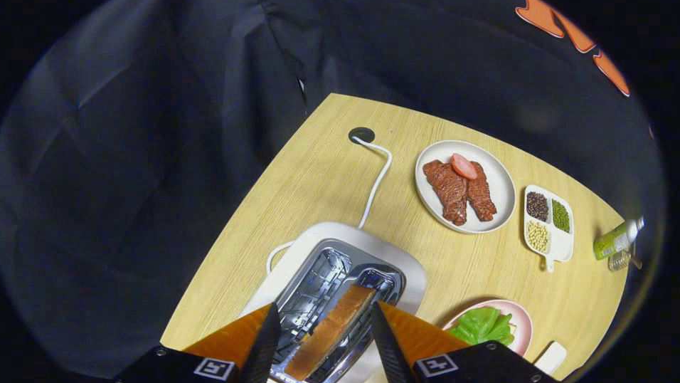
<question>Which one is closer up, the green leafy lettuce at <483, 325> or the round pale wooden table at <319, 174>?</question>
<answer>I'd say the green leafy lettuce.</answer>
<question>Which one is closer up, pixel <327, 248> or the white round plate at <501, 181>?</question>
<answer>I'd say pixel <327, 248>.</answer>
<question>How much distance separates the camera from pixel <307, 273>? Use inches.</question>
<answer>The depth is 7.0 inches.</answer>
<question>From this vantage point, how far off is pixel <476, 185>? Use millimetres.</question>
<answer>374 millimetres from the camera.</answer>
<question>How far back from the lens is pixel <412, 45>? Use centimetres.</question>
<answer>Roughly 48.3 centimetres.</answer>
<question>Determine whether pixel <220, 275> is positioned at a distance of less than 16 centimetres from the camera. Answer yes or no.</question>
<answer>No</answer>
